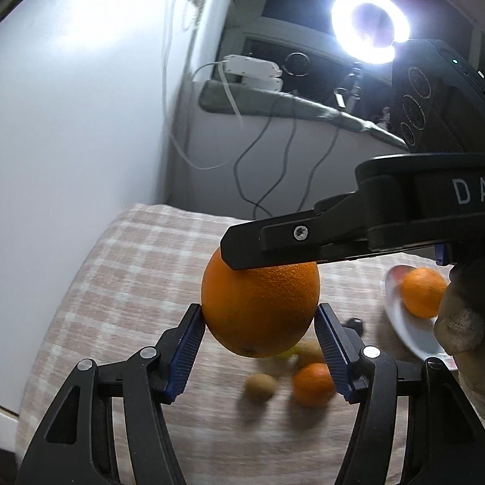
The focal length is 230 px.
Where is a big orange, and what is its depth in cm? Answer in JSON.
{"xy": [259, 312], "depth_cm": 9.3}
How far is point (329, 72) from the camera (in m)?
0.994
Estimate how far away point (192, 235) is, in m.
0.295
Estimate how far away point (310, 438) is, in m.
0.134
